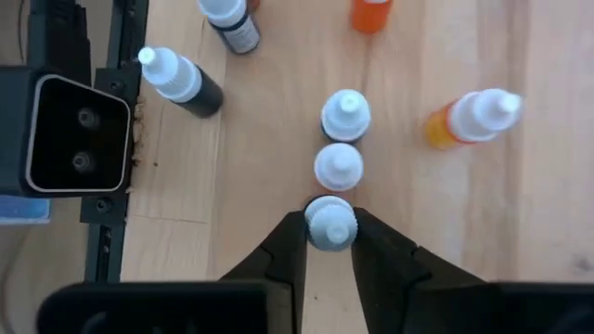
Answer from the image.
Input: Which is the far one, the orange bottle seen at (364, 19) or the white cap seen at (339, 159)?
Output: orange bottle
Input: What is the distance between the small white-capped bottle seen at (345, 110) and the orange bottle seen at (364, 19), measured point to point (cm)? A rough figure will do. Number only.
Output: 6
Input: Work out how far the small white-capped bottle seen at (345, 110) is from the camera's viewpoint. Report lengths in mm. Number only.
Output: 96
